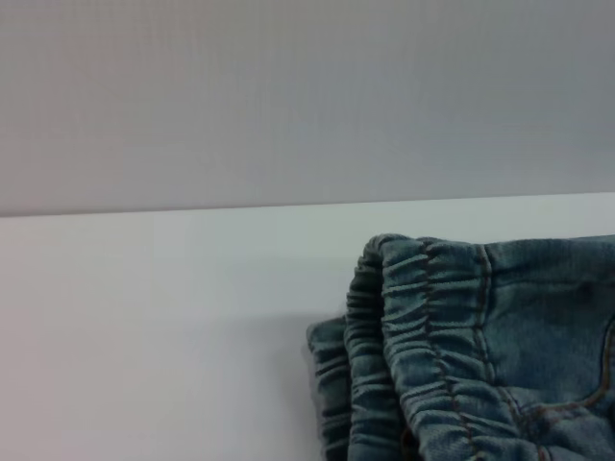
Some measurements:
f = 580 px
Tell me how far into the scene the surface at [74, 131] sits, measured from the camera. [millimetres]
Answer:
313
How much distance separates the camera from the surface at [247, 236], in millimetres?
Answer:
344
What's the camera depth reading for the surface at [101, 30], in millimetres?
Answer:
277
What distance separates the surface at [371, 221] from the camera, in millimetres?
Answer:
360
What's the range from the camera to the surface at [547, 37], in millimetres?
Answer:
309
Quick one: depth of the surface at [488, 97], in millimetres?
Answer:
331
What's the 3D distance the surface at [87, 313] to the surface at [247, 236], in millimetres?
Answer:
97
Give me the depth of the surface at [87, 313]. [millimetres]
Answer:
298
